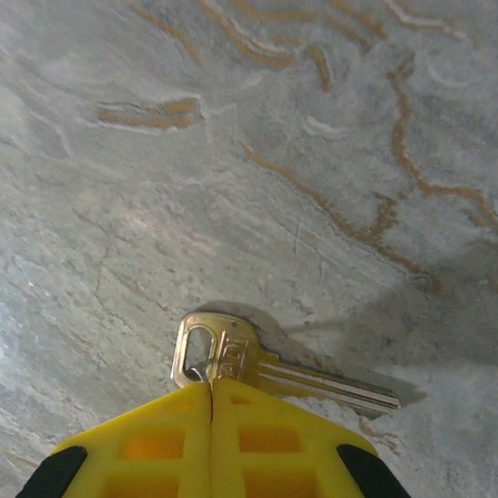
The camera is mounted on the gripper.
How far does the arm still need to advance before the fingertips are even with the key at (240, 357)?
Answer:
approximately 0.3 inches
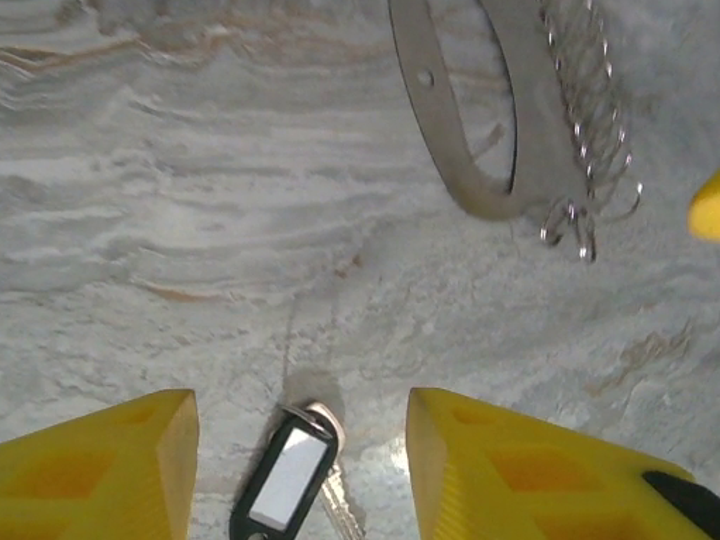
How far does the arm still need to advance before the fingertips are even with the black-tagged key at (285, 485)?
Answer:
approximately 2.1 inches
